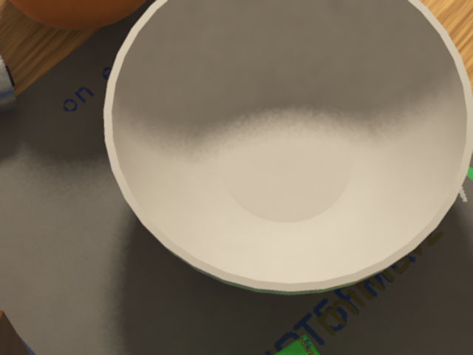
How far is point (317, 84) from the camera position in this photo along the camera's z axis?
564 millimetres

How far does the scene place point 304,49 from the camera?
1.844 ft

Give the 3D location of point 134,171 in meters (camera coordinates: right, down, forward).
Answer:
(-0.039, -0.002, 0.522)

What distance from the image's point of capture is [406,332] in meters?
0.531

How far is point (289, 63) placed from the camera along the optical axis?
56.4 centimetres

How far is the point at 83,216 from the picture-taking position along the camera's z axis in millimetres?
549

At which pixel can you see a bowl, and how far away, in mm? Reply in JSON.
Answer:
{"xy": [289, 135], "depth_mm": 557}

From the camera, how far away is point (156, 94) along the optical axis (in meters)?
0.543

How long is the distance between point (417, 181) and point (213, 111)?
9.0cm

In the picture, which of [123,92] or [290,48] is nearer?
[123,92]

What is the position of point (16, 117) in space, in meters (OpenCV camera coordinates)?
(-0.092, -0.025, 0.565)

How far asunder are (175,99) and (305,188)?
64 mm

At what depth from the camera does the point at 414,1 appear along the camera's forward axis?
0.525 m

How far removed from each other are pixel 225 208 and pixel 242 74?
0.194 ft

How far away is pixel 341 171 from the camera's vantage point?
0.551 metres

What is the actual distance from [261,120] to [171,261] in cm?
7.0

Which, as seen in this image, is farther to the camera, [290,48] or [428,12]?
[290,48]
